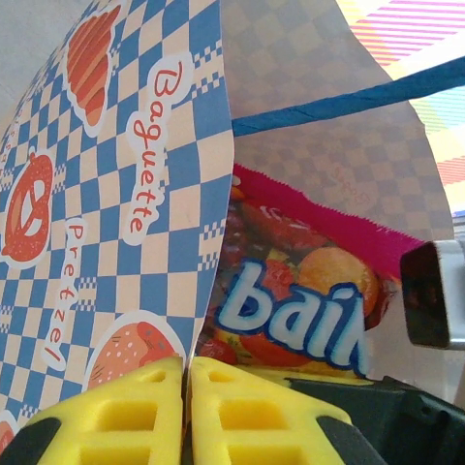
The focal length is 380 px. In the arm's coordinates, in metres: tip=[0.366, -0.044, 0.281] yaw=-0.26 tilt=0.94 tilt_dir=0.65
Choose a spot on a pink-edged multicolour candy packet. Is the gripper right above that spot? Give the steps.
Pink-edged multicolour candy packet: at (305, 300)
Spot straight below the gripper: (98, 364)
Gap right in the image ≈ 0.076 m
Gap up in the image ≈ 0.022 m
Image right, in the arm's axes = (cos(yaw), sin(yaw)) = (cos(-0.26), sin(-0.26)) = (0.966, -0.257)
Image up, in the arm's axes = (-sin(yaw), cos(yaw)) = (0.257, 0.966)
Move = gap right × image right + gap up × image up = 0.076 × (0.966, -0.257) + 0.022 × (0.257, 0.966) = (0.079, 0.002) m
Goal = tip + move = (0.366, -0.044) + (0.079, 0.002) = (0.445, -0.042) m
Length of the move = √(0.079² + 0.002²) = 0.079 m
Lined up (within 0.02 m)? 0.079 ≥ 0.02, so no
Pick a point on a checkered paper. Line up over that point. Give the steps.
Checkered paper: at (102, 194)
Spot straight below the gripper: (98, 364)
Gap right in the image ≈ -0.003 m
Gap up in the image ≈ 0.058 m
Image right, in the arm's axes = (cos(yaw), sin(yaw)) = (cos(-0.26), sin(-0.26)) = (0.966, -0.257)
Image up, in the arm's axes = (-sin(yaw), cos(yaw)) = (0.257, 0.966)
Move = gap right × image right + gap up × image up = -0.003 × (0.966, -0.257) + 0.058 × (0.257, 0.966) = (0.012, 0.057) m
Goal = tip + move = (0.366, -0.044) + (0.012, 0.057) = (0.378, 0.013) m
Length of the move = √(0.012² + 0.057²) = 0.058 m
Lined up before moving (within 0.02 m)? 0.058 ≥ 0.02, so no
